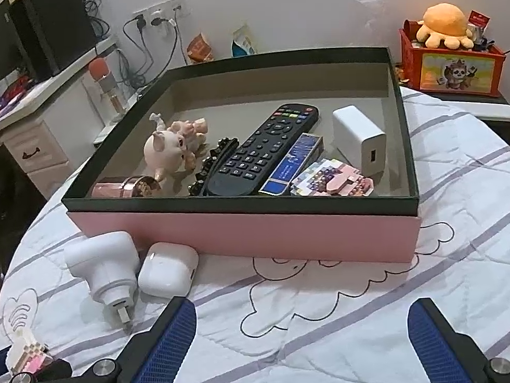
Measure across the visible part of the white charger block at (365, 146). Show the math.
Actual size ≈ 5.9 cm
Edges: (332, 116), (385, 164)
Size in the image = √((385 - 332)² + (164 - 116)²) = 72 px
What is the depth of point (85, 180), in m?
0.250
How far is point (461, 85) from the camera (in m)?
0.887
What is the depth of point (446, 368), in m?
0.078
